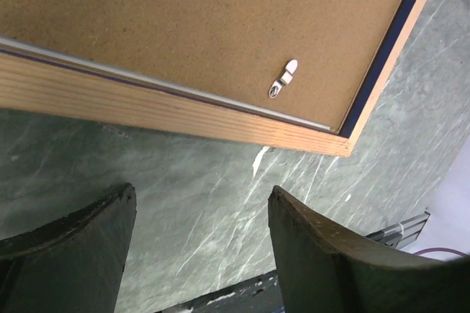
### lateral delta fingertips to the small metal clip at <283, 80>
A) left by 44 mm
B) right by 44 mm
B)

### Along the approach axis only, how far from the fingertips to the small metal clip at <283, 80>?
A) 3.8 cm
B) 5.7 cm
B)

